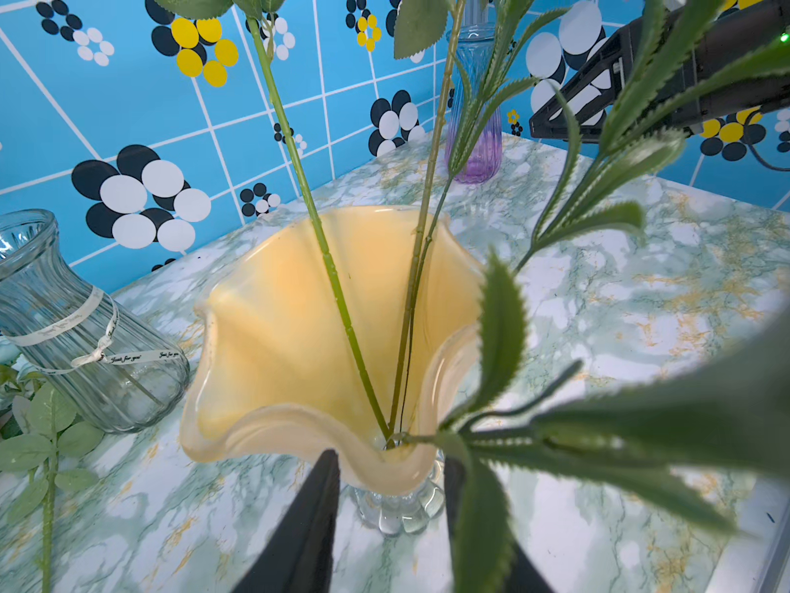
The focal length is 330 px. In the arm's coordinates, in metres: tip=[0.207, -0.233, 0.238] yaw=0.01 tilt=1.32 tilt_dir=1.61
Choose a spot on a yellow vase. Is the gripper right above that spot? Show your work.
Yellow vase: at (281, 316)
Going straight down, the gripper lands at: (388, 479)
Error right in the picture ≈ -0.064 m
Error up in the picture ≈ 0.092 m
Picture right, in the arm's axes = (cos(yaw), sin(yaw)) = (cos(0.01), sin(0.01)) = (1.000, 0.010)
Picture up, in the arm's axes = (-sin(yaw), cos(yaw)) = (-0.010, 1.000)
Move = error right * picture right + error up * picture up = -0.064 * (1.000, 0.010) + 0.092 * (-0.010, 1.000) = (-0.065, 0.091) m
Target = tip + move = (0.207, -0.233) + (-0.065, 0.091) = (0.142, -0.142) m
Distance to move = sqrt((-0.065)^2 + 0.091^2) = 0.112 m
Lined up (within 0.02 m)? 0.112 >= 0.02, so no
